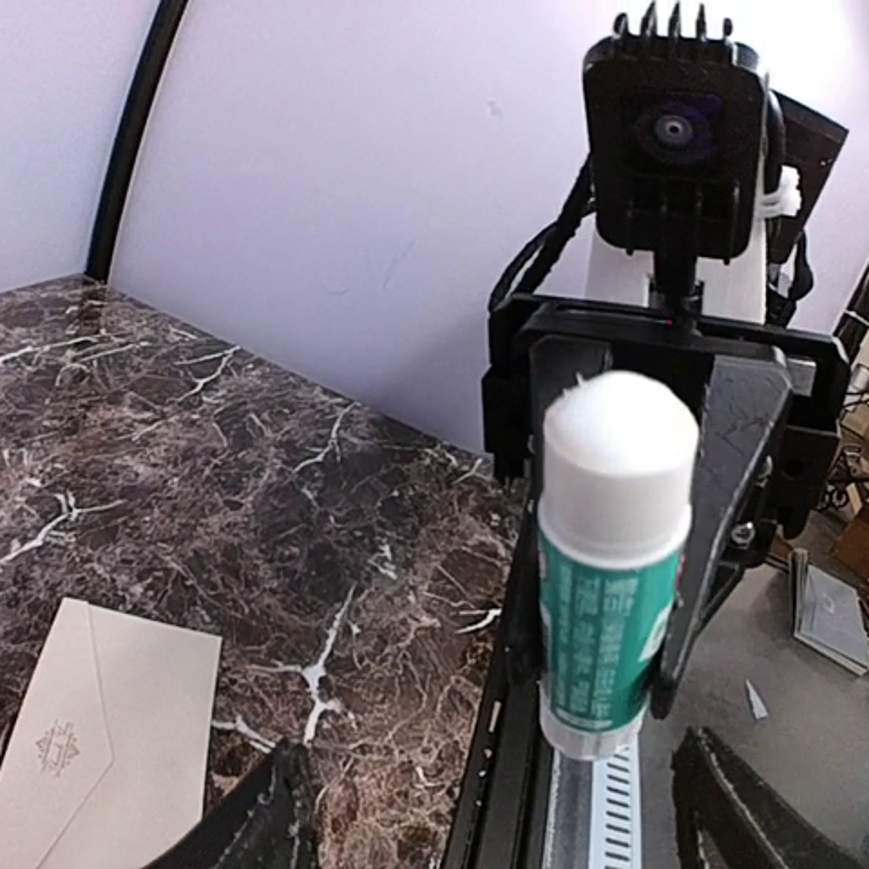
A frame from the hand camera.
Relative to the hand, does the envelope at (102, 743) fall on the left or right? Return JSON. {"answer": "left"}
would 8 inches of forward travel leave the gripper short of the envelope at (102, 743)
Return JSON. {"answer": false}
